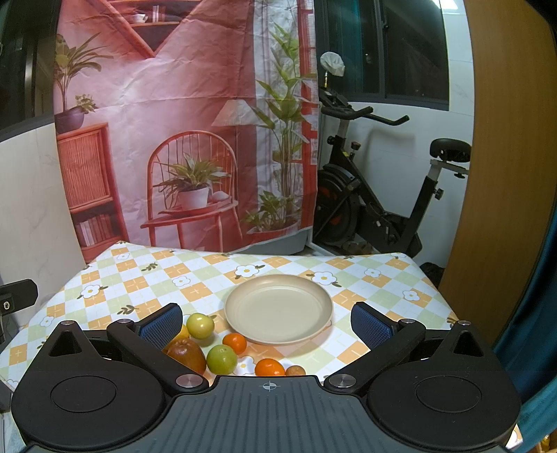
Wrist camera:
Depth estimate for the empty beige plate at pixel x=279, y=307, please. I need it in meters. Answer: Somewhere near 0.481 m.
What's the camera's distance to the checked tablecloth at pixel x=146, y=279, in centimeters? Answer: 57.4 cm, roughly.
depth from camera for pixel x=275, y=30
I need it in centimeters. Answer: It's roughly 93.3 cm from the lens.
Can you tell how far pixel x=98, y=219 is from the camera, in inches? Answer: Depth: 33.2 in.
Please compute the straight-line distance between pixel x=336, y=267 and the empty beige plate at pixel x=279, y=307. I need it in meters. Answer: My estimate is 0.208 m.
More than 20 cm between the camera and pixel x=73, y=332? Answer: no
